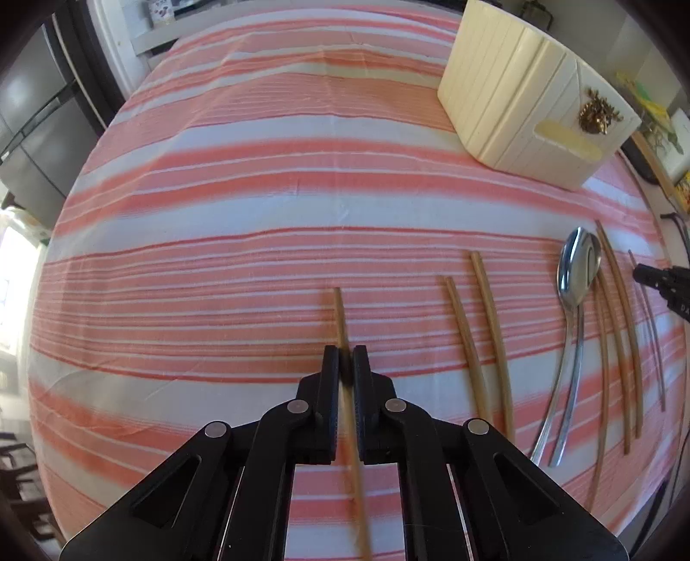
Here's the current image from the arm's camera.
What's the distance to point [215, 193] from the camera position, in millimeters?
153 millimeters
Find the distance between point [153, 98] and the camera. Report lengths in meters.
0.205 meters
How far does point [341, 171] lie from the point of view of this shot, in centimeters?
16.3 centimeters
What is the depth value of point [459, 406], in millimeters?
121 millimeters
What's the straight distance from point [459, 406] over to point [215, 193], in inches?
7.6 inches
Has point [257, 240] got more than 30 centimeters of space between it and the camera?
no
